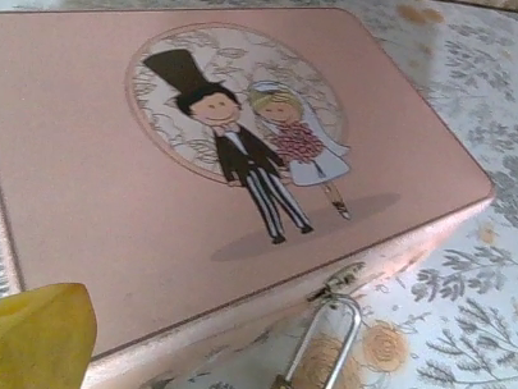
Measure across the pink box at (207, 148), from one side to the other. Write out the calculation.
Real size ≈ 17.9 cm
Edges: (138, 11), (291, 314)
Size in pixels = √((291 - 138)² + (314 - 11)²) = 339 px
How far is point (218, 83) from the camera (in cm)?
26.2
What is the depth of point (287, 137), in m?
0.26
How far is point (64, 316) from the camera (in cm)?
8.6
